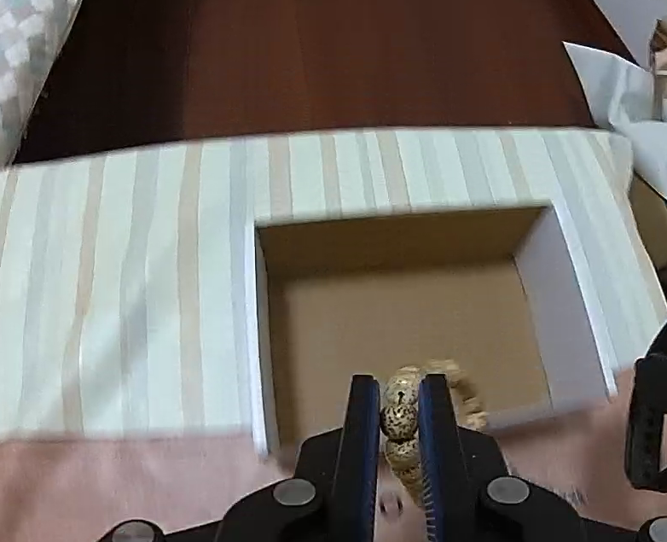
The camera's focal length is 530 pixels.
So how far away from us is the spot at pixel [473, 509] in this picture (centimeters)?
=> Looks like 7.4 cm.
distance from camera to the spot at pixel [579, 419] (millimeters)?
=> The spot at pixel [579, 419] sits about 303 mm away.
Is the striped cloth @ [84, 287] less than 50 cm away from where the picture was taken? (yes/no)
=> Yes
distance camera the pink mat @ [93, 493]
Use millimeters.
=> I'd estimate 277 mm.
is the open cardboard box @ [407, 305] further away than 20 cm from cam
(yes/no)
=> Yes
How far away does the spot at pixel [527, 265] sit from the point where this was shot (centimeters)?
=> Estimated at 33.3 cm.
